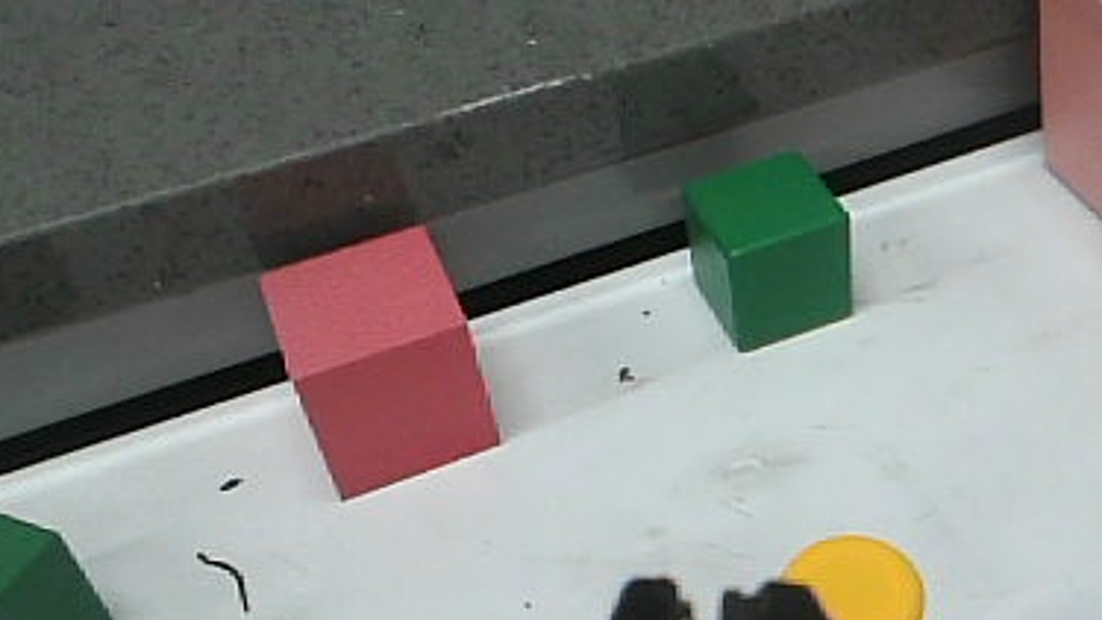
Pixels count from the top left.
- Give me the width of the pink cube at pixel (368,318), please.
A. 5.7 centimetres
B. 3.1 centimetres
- A
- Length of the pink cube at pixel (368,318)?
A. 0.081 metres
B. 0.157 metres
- A
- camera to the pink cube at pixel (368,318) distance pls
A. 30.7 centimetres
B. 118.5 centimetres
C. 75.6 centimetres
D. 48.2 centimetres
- D
